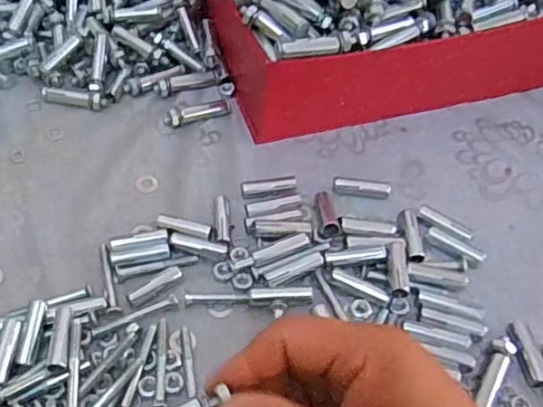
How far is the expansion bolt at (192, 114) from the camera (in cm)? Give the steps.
Edges: (163, 121), (229, 105)
True size ≈ 5.4 cm
Size in the image = √((229 − 163)² + (121 − 105)²) = 68 px
Focal length ≈ 620 px
Distance from the camera = focal length × true size ÷ size in the image = 620 × 5.4 ÷ 68 = 49.2 cm
